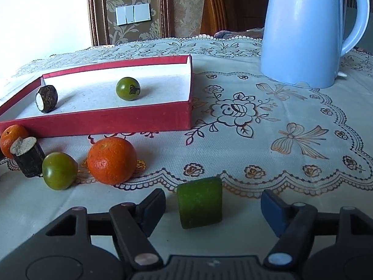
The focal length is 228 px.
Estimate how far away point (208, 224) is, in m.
0.14
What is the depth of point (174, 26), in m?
1.13
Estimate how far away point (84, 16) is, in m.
0.78
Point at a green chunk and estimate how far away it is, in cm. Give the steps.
Pixel: (200, 202)
Opposite edges: (178, 206), (222, 199)
Apparent size = √((222 − 178)² + (206 − 199)²) = 45 px
Real size ≈ 2.7 cm
Depth = focal length × real size ÷ apparent size = 228 × 2.7 ÷ 45 = 13.7 cm
